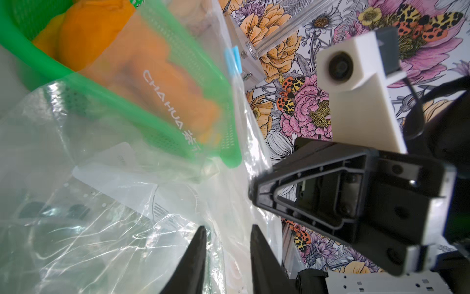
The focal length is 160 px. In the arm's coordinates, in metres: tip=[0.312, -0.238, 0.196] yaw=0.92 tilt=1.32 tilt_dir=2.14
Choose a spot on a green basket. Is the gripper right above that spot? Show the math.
Green basket: at (38, 12)
Where the gripper would land: (102, 256)
Offset right in the picture ≈ -0.168 m
Offset up in the picture ≈ 0.207 m
Picture right, in the arm's axes = (cos(yaw), sin(yaw)) = (cos(0.92), sin(0.92)) = (0.606, 0.796)
Picture up, in the arm's axes = (-sin(yaw), cos(yaw)) = (-0.796, 0.606)
Move = offset right · picture right + offset up · picture up = -0.168 · (0.606, 0.796) + 0.207 · (-0.796, 0.606) = (-0.267, -0.008) m
Goal = tip + move = (0.312, -0.238) + (-0.267, -0.008) = (0.045, -0.246) m
Length of the move = √((-0.267)² + (-0.008)²) = 0.267 m
Lined up (within 0.02 m)? 0.267 ≥ 0.02, so no
